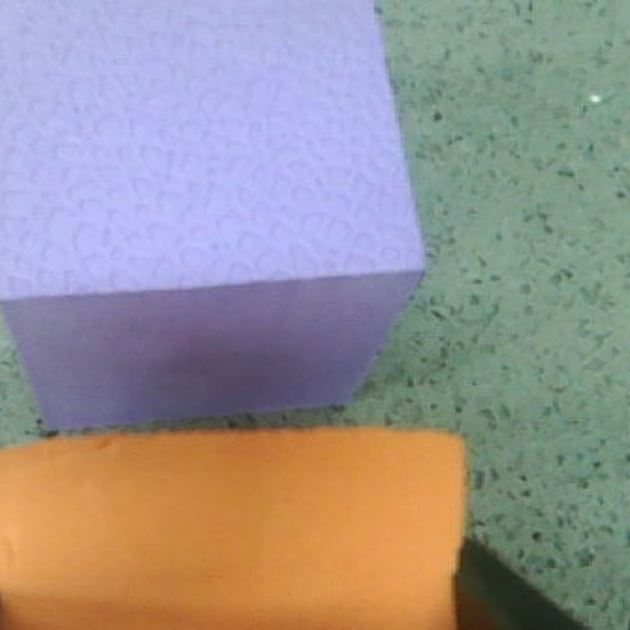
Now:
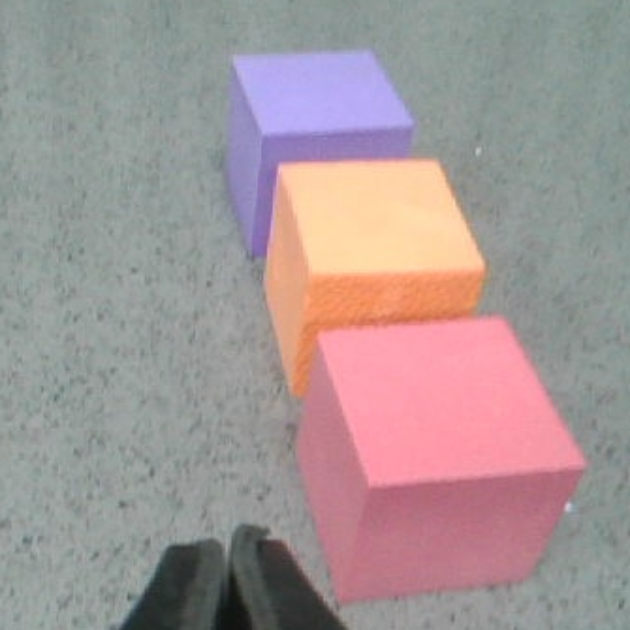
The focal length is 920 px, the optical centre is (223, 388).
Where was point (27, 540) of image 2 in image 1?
out of view
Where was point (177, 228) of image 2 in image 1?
out of view
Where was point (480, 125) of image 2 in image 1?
[608, 27]
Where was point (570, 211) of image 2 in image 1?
out of view
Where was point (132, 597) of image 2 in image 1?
out of view
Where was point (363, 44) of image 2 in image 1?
out of view
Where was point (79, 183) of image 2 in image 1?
out of view
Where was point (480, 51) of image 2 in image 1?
out of view
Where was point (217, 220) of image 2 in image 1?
out of view
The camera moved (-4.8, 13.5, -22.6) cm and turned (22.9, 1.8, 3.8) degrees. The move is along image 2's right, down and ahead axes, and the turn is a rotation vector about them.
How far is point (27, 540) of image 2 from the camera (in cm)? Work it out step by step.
Same point in image 1: out of view, so can't triangulate
Depth by eye ≈ 28.5 cm
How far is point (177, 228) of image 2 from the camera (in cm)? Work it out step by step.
Same point in image 1: out of view, so can't triangulate
Depth by eye ≈ 39.8 cm
